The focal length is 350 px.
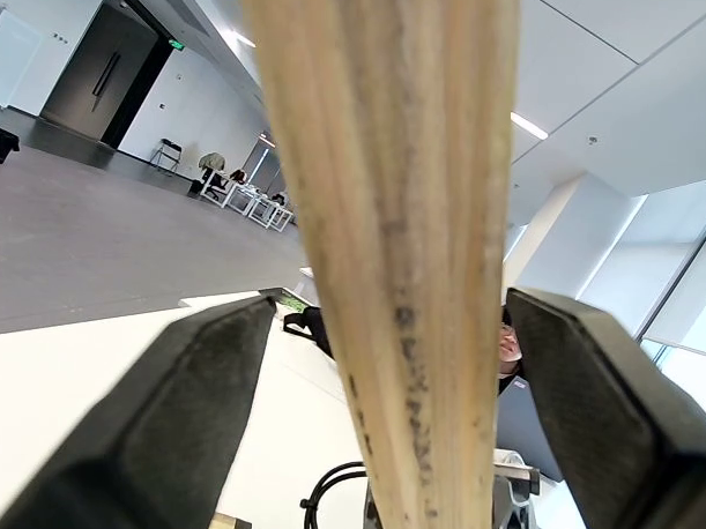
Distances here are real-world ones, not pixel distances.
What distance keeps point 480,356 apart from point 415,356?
14 mm

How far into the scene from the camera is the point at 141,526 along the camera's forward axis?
0.167ft

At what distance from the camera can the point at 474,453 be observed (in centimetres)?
8.3

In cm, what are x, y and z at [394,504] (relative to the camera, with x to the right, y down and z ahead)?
(1.1, 6.6, 9.1)

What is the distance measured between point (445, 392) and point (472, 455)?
0.02 m

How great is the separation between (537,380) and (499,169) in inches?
2.14

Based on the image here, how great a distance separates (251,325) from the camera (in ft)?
0.28

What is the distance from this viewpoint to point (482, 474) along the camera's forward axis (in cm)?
8.6

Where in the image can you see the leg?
[411,223]

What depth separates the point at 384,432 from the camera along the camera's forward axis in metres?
0.08

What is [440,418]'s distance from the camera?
0.08m

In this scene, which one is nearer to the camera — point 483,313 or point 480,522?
point 483,313

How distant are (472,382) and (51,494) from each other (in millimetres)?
70

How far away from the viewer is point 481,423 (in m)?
0.08

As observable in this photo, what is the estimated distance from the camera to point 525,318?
0.09m

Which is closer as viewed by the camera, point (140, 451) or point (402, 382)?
point (140, 451)

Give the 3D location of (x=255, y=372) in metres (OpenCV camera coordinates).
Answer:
(-0.025, 0.028, 0.092)
